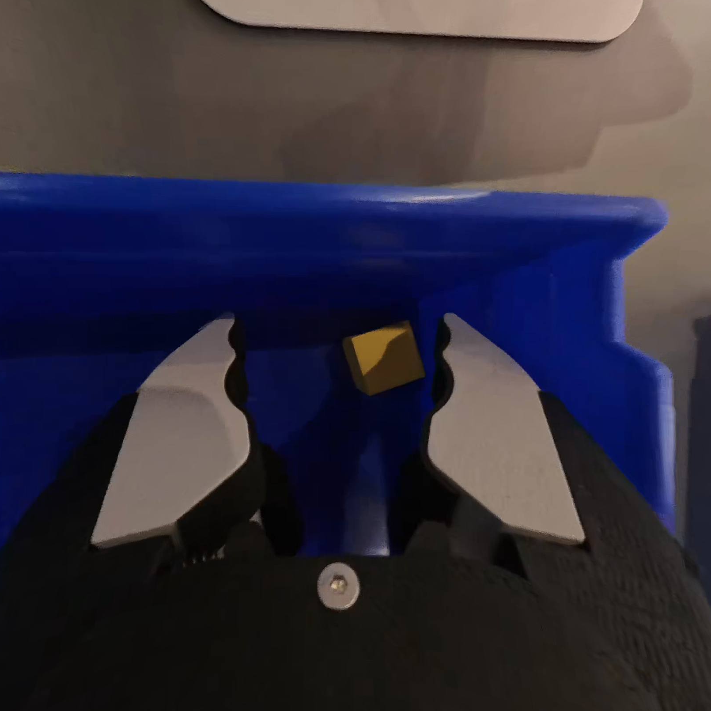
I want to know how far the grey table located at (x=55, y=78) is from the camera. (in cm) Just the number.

13.6

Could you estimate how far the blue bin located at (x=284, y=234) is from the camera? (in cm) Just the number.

7.3

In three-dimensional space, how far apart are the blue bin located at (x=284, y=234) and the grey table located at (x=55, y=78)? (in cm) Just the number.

15.3

